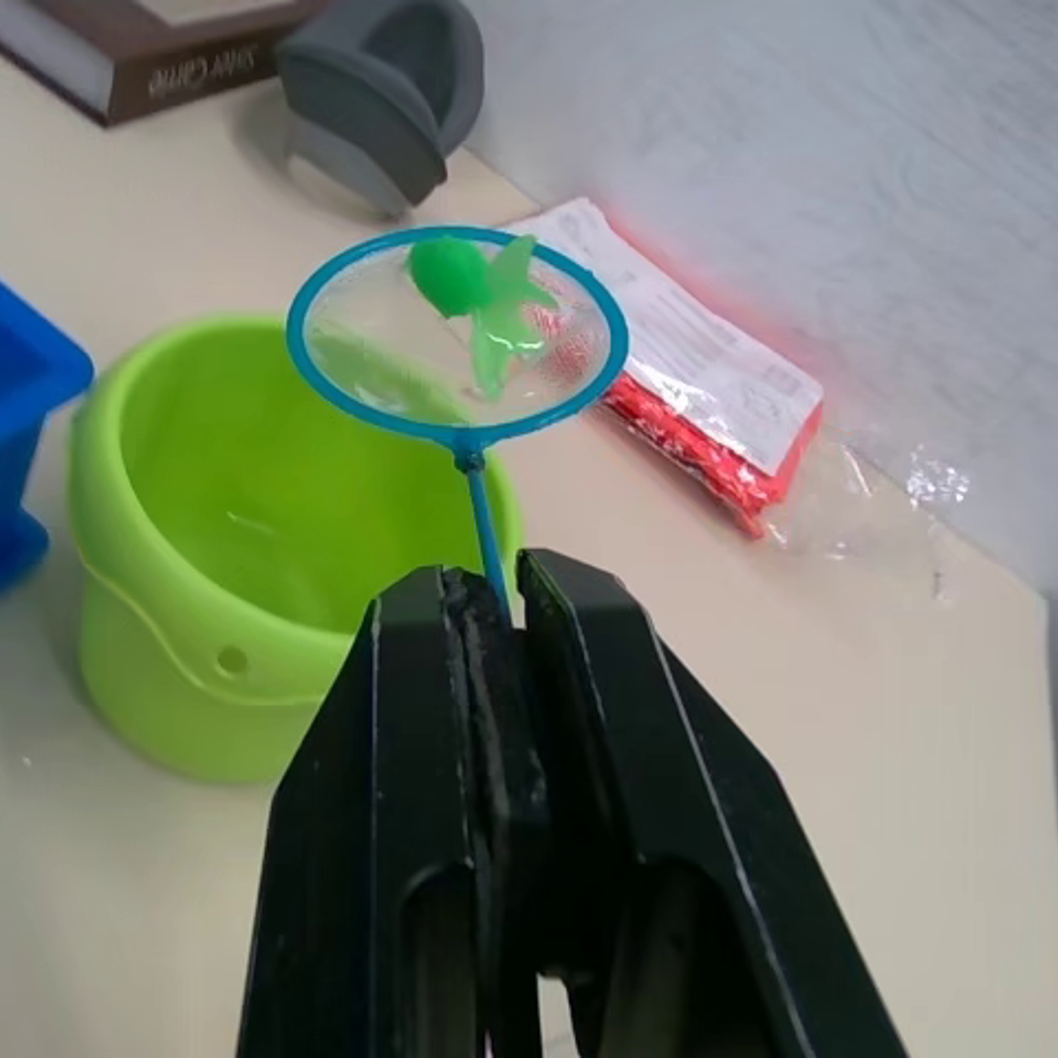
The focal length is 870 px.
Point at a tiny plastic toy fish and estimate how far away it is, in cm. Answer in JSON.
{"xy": [466, 285], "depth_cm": 20.2}
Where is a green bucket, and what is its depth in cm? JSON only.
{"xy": [245, 516], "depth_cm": 27.6}
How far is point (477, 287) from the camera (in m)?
0.202
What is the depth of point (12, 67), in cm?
44.5
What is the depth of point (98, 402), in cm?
20.6
